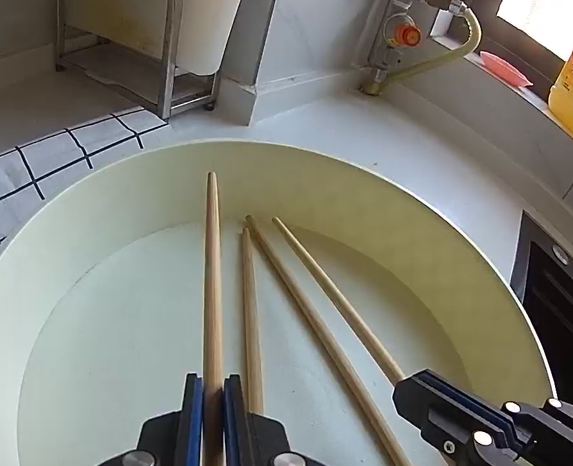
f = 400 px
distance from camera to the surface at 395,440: 0.18 m
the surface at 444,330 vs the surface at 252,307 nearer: the surface at 252,307
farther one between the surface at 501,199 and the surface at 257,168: the surface at 501,199
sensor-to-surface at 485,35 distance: 0.61 m
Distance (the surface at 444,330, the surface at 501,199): 0.36 m
